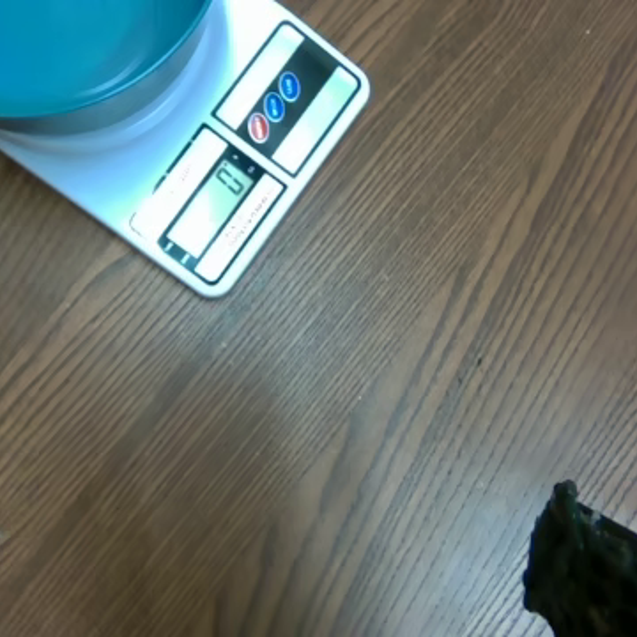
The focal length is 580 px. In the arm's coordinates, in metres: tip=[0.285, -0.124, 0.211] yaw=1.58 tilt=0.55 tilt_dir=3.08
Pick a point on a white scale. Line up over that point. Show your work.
White scale: pixel (188, 176)
Spot straight below the gripper: (249, 420)
Gap right in the picture ≈ -0.033 m
Gap up in the picture ≈ 0.127 m
Picture right, in the arm's axes = (cos(yaw), sin(yaw)) = (cos(1.58), sin(1.58)) = (-0.009, 1.000)
Picture up, in the arm's axes = (-sin(yaw), cos(yaw)) = (-1.000, -0.009)
Move = gap right · picture right + gap up · picture up = -0.033 · (-0.009, 1.000) + 0.127 · (-1.000, -0.009) = (-0.127, -0.034) m
Target = tip + move = (0.285, -0.124) + (-0.127, -0.034) = (0.158, -0.158) m
Length of the move = √((-0.127)² + (-0.034)²) = 0.131 m
Lined up to begin with (within 0.02 m)? 0.131 ≥ 0.02, so no
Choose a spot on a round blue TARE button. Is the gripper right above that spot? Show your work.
Round blue TARE button: pixel (291, 85)
Spot straight below the gripper: (249, 420)
Gap right in the picture ≈ 0.021 m
Gap up in the picture ≈ 0.180 m
Picture right, in the arm's axes = (cos(yaw), sin(yaw)) = (cos(1.58), sin(1.58)) = (-0.009, 1.000)
Picture up, in the arm's axes = (-sin(yaw), cos(yaw)) = (-1.000, -0.009)
Move = gap right · picture right + gap up · picture up = 0.021 · (-0.009, 1.000) + 0.180 · (-1.000, -0.009) = (-0.180, 0.019) m
Target = tip + move = (0.285, -0.124) + (-0.180, 0.019) = (0.105, -0.105) m
Length of the move = √((-0.180)² + 0.019²) = 0.181 m
Lined up (within 0.02 m)? 0.181 ≥ 0.02, so no
